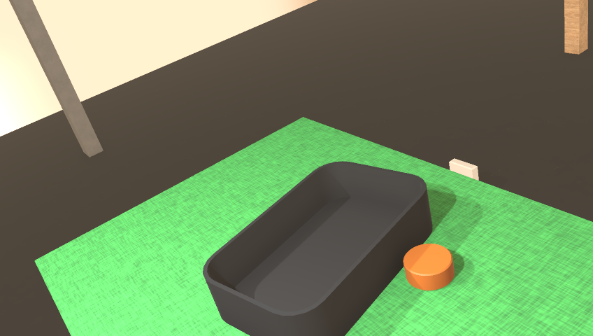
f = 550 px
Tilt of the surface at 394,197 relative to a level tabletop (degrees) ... 90
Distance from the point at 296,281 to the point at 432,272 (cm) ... 17.8
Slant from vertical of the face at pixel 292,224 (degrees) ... 0
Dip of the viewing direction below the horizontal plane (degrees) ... 29
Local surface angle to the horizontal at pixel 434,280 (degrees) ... 90
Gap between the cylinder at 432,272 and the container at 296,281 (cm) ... 0.7
